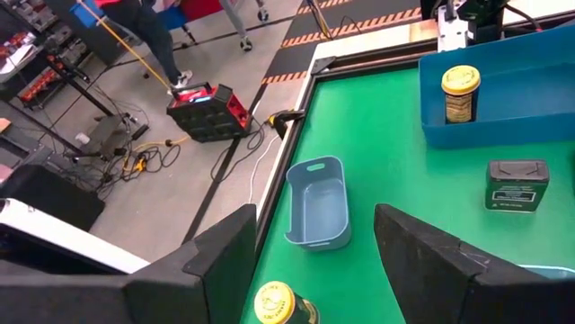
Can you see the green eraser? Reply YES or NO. NO.
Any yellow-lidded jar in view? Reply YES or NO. YES.
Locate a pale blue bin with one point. (319, 202)
